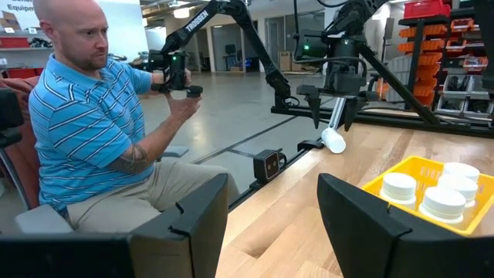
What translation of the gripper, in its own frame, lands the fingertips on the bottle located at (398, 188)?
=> right 16.9 cm / down 10.2 cm / forward 16.2 cm
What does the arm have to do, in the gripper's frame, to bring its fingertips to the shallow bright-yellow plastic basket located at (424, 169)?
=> right 26.3 cm / down 12.2 cm / forward 24.9 cm
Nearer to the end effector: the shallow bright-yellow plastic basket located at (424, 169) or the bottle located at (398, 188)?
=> the bottle
